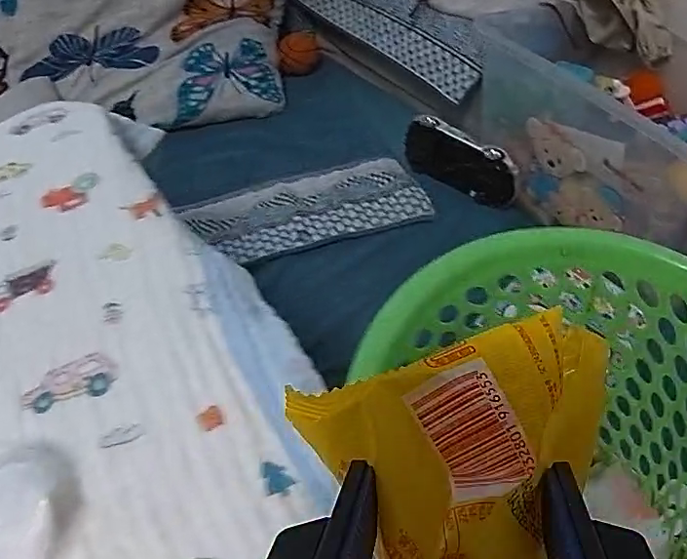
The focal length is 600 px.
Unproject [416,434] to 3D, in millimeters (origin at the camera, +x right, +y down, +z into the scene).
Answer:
(15, 32, 119)

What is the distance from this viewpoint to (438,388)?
4.88 inches

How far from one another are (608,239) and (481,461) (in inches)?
10.45

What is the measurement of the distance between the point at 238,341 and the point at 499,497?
0.659 feet

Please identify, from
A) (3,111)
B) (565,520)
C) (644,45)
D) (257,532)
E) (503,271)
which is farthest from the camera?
(3,111)

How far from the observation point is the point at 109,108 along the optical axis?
96.0 cm

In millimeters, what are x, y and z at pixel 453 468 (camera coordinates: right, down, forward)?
(21, 37, 113)

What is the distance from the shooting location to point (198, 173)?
0.92 metres

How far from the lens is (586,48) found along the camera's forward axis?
2.743ft

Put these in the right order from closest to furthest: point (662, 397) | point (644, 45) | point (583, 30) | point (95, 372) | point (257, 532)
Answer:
point (257, 532) → point (95, 372) → point (662, 397) → point (644, 45) → point (583, 30)

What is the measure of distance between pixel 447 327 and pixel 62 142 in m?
0.33

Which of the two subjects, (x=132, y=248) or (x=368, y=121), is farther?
(x=368, y=121)

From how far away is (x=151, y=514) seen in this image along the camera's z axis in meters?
0.23

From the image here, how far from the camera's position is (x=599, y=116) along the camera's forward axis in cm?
62.3

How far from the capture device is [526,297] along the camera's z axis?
0.35 metres

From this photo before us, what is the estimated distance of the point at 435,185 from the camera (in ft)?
2.84

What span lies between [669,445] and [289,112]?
856 mm

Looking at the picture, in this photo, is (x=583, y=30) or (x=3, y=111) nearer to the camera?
(x=583, y=30)

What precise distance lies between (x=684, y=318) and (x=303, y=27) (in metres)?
1.07

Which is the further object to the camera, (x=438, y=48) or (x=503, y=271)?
(x=438, y=48)

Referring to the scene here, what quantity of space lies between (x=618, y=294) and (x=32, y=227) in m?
0.38

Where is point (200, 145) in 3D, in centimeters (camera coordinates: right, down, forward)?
(-24.4, -22.2, 97.1)

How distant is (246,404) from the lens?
26.5cm
